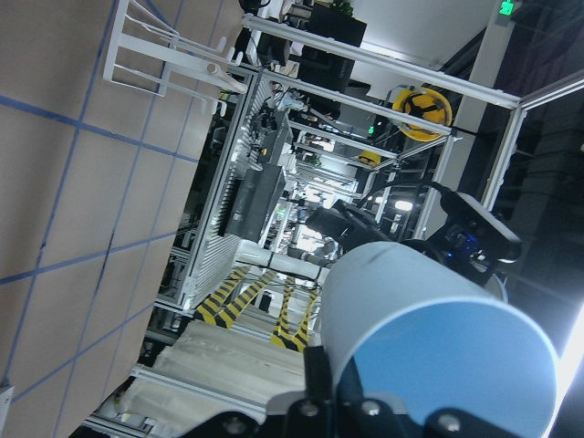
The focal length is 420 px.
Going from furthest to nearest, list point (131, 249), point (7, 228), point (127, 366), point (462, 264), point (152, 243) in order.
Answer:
point (127, 366) → point (152, 243) → point (131, 249) → point (7, 228) → point (462, 264)

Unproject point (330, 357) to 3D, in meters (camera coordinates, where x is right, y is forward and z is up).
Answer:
(0.012, 0.146, -0.047)

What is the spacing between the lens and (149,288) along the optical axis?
128.6 centimetres

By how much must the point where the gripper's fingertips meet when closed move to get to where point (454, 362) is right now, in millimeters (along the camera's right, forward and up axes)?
(57, 23, -4)

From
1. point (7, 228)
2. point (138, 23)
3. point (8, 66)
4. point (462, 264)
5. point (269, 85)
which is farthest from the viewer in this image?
point (269, 85)

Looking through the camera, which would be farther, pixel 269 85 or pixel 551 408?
pixel 269 85

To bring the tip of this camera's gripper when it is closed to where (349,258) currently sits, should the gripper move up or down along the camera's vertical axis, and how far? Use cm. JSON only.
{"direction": "up", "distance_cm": 4.0}

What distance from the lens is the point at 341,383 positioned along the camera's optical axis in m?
0.130

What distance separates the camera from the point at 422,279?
0.147 meters

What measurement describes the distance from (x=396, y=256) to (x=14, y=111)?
527 mm

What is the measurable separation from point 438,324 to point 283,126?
91.45 inches

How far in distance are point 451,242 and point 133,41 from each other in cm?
55.9

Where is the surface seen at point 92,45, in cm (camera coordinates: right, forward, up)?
(-29.6, 61.9, 25.8)

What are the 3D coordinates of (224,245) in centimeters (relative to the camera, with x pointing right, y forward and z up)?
(-41.3, 247.9, -14.8)

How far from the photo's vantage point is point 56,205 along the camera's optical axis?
0.660 m

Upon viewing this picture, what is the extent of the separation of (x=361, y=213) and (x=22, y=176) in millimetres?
451

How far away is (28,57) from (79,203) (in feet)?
0.927

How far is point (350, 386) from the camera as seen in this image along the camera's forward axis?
0.420 ft

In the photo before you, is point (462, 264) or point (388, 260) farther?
point (462, 264)

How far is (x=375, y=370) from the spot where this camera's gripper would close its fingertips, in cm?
4.7

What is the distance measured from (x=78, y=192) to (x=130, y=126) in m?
0.179

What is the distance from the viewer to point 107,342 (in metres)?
1.073

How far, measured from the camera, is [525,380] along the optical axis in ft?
0.491

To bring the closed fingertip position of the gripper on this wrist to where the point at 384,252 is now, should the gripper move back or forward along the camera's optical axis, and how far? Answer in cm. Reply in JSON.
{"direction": "forward", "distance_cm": 2.6}

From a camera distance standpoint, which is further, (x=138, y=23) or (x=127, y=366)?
(x=127, y=366)

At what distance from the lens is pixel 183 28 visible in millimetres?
914

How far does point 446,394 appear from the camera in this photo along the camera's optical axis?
0.183 metres
